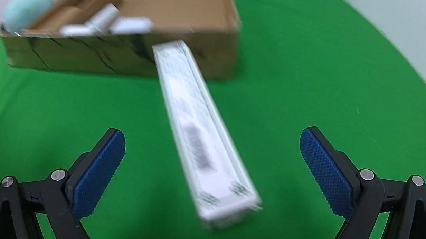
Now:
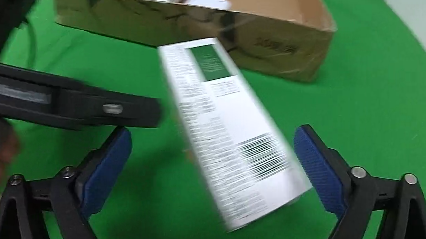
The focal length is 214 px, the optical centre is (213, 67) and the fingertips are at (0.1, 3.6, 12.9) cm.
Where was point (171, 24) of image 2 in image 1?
[96, 52]
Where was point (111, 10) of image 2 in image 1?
[48, 47]
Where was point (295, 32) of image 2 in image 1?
[196, 39]
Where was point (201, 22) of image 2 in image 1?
[117, 48]
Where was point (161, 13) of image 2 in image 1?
[86, 44]
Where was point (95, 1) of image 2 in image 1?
[35, 42]
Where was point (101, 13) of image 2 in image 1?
[41, 52]
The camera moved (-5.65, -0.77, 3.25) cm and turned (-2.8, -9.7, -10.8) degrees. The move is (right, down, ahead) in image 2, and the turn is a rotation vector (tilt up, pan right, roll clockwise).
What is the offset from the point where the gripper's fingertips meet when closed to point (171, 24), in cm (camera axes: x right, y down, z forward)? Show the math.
In image 1: (96, 52)
Lens distortion: too large to triangulate
Depth by eye: about 25.3 cm
Right of the camera: about -5.1 cm
Down from the camera: about -5.3 cm
Offset = (right, down, depth) - fingertips = (-5.1, -5.3, 25.3) - (0.1, 3.6, 12.9) = (-5.2, -8.9, 12.4) cm
Between the fingers? no
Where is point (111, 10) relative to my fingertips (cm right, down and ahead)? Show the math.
In image 1: (48, 47)
Lens distortion: too large to triangulate
Depth by eye: about 25.0 cm
Right of the camera: about -13.3 cm
Down from the camera: about -7.5 cm
Offset = (right, down, depth) - fingertips = (-13.3, -7.5, 25.0) - (0.1, 3.6, 12.9) = (-13.4, -11.1, 12.1) cm
Between the fingers? no
